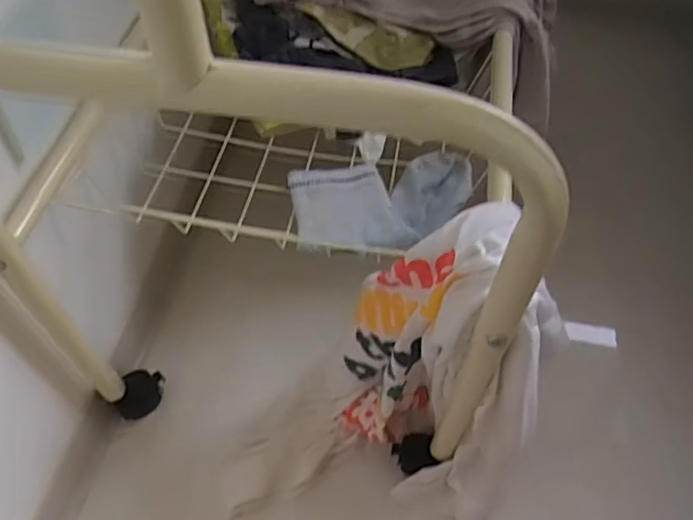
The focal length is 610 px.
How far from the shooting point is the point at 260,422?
622 millimetres

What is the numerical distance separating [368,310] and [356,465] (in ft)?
0.637

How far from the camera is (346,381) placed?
0.621 m

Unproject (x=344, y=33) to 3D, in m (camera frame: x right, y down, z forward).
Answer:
(-0.002, -0.225, 0.611)

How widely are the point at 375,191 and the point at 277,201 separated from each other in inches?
3.29

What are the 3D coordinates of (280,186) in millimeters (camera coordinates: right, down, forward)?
(-57, -64, 534)

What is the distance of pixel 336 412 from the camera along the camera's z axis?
2.003ft

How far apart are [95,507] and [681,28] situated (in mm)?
1281

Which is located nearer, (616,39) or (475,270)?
(475,270)

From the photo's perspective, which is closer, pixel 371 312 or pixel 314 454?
pixel 371 312

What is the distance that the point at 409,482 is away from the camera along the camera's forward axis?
0.563 meters

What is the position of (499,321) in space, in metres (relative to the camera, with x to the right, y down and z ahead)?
(0.090, 0.036, 0.359)

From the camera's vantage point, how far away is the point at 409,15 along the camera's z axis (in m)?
0.602

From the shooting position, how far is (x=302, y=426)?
0.609 metres

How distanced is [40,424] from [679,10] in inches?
50.83

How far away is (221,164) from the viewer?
21.49 inches

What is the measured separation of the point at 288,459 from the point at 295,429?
29 millimetres

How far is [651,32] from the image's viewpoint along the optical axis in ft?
4.180

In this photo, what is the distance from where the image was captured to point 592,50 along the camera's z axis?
1.445 m

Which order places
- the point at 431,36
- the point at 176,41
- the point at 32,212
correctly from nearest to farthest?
the point at 176,41, the point at 32,212, the point at 431,36

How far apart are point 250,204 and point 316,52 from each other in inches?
7.20

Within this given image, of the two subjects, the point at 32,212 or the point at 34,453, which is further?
the point at 34,453

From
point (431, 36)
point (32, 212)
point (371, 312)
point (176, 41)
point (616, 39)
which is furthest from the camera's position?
point (616, 39)
